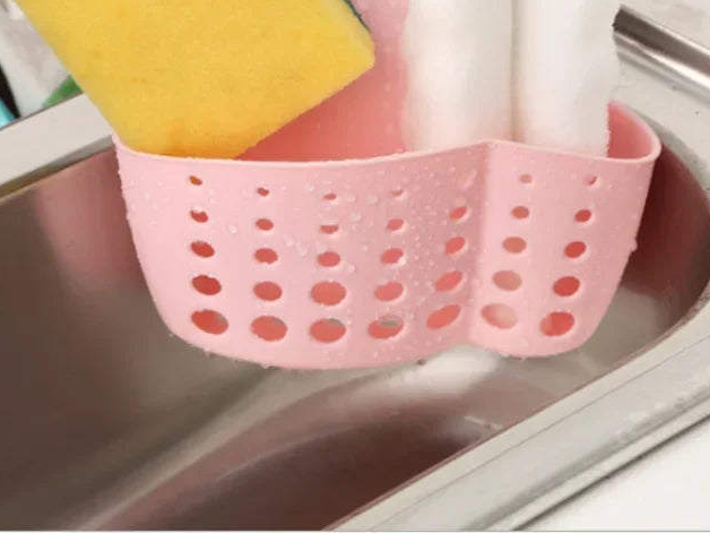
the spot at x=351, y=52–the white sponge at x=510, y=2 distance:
2 inches
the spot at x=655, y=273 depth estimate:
27 inches
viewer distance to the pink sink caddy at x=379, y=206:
24 inches
